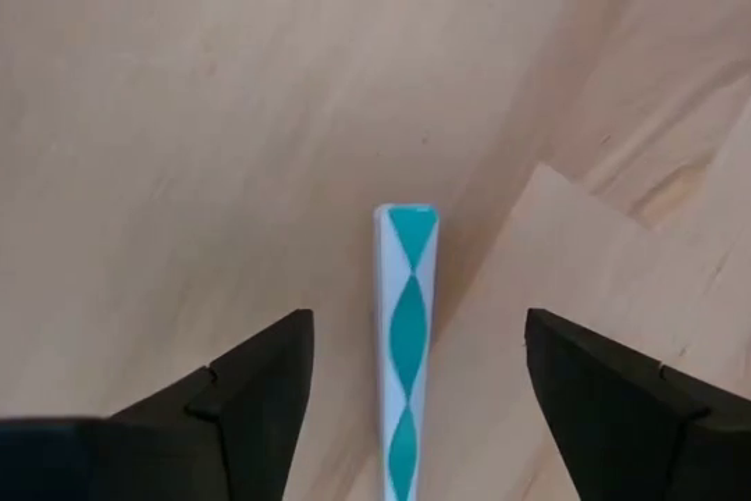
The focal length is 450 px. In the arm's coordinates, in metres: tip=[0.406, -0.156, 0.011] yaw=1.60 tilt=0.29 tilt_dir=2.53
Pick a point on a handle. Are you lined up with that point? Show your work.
Handle: pixel (406, 347)
Going straight down, the gripper lands at: (417, 327)
Gap right in the image ≈ -0.002 m
Gap up in the image ≈ -0.005 m
Image right, in the arm's axes = (cos(yaw), sin(yaw)) = (cos(1.60), sin(1.60)) = (-0.029, 1.000)
Image up, in the arm's axes = (-sin(yaw), cos(yaw)) = (-1.000, -0.029)
Move = gap right × image right + gap up × image up = -0.002 × (-0.029, 1.000) + (-0.005) × (-1.000, -0.029) = (0.005, -0.002) m
Goal = tip + move = (0.406, -0.156) + (0.005, -0.002) = (0.411, -0.158) m
Distance to move = √(0.005² + (-0.002)²) = 0.005 m
Lined up (within 0.02 m)? 0.005 < 0.02, so yes
